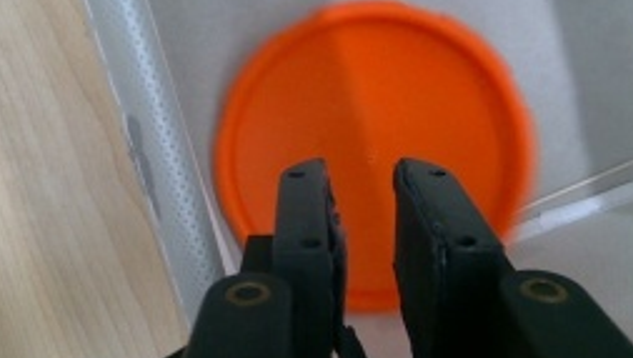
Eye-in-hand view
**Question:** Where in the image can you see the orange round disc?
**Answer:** column 376, row 128

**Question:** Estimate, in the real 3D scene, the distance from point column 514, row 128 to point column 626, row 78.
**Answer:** 0.084 m

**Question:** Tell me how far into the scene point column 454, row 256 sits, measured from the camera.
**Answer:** 0.075 m

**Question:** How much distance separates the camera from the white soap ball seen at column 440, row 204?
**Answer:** I'd need a view that shows the white soap ball, and this one doesn't.

